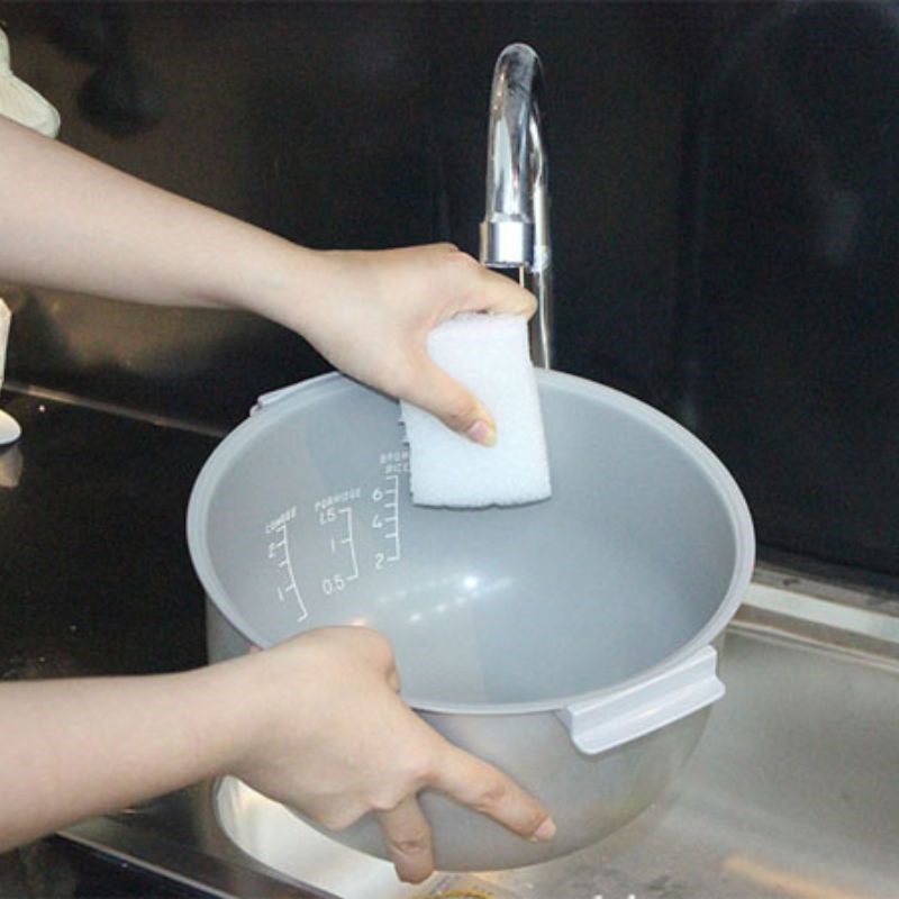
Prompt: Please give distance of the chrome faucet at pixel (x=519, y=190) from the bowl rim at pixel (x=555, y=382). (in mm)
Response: About 98 millimetres apart.

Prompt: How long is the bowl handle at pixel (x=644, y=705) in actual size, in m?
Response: around 0.062 metres

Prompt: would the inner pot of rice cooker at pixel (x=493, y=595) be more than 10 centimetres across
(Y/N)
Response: Y

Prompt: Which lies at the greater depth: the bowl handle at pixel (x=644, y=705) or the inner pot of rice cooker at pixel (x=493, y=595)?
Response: The inner pot of rice cooker is the more distant one.

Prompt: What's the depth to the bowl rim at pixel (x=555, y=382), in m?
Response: I'd say 1.029 metres.

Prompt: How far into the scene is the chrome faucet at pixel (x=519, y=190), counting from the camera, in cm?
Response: Around 98.8 centimetres.

